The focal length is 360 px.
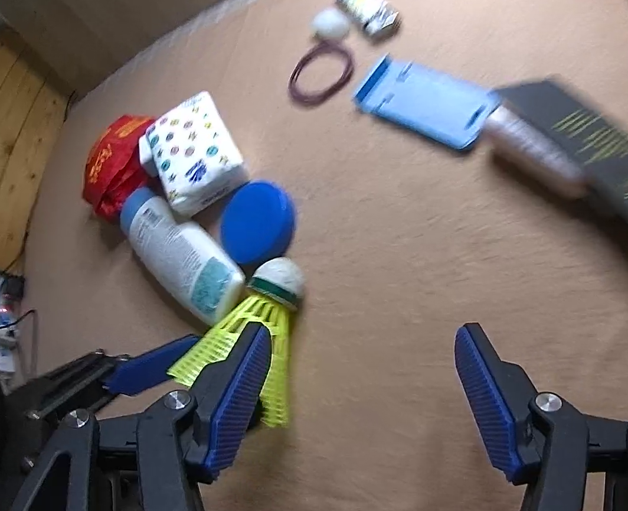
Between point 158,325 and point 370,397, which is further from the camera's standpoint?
point 158,325

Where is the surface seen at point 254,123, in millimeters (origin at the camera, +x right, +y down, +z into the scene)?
(-45, -95, 252)

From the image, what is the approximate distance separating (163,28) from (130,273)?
0.356m

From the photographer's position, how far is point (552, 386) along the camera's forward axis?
0.397 ft

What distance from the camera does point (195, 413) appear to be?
79mm

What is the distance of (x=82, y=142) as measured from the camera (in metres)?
0.473

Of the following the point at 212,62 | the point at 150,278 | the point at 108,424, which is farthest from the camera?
the point at 212,62

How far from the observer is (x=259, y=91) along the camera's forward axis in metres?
0.260

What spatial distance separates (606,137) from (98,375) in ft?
0.904

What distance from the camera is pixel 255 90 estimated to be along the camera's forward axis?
26.3 cm

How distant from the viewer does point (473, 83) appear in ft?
0.560

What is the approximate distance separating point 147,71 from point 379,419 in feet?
1.559

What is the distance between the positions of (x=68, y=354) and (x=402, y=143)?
40.2cm

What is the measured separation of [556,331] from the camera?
126 millimetres

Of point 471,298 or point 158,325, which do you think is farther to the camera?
point 158,325

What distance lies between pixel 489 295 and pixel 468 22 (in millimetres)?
170

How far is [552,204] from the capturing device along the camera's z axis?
0.138m

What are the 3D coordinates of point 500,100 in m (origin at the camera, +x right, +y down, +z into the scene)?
(0.084, -0.071, 0.140)

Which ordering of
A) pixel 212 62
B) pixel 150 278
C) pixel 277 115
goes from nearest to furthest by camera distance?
pixel 277 115
pixel 150 278
pixel 212 62

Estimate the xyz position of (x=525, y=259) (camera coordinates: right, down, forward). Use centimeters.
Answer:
(9.1, 0.3, 14.0)

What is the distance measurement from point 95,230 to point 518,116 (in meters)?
0.401

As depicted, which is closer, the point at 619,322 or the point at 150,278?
the point at 619,322

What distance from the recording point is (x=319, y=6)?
0.257 meters
